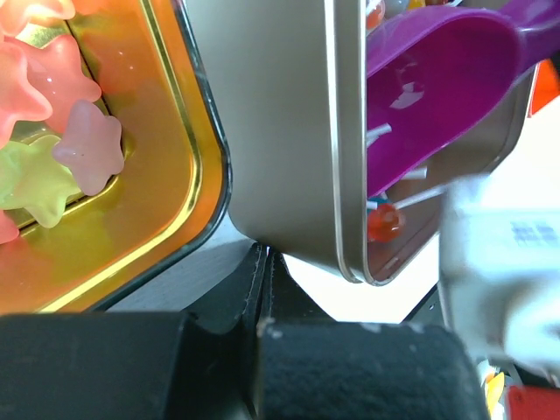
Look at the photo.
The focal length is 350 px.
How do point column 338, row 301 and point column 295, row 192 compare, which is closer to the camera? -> Point column 295, row 192
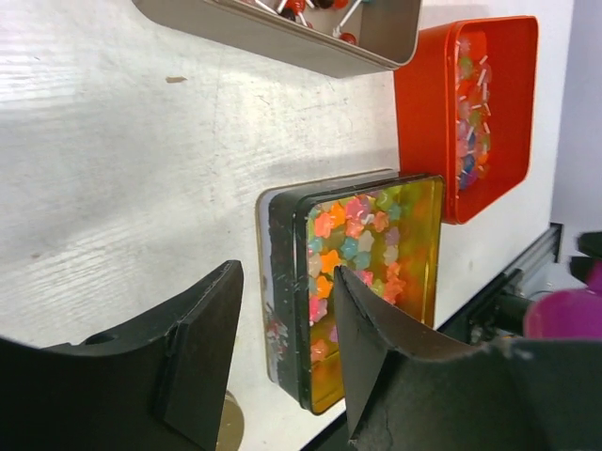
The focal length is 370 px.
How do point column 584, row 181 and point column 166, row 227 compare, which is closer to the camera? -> Point column 166, row 227
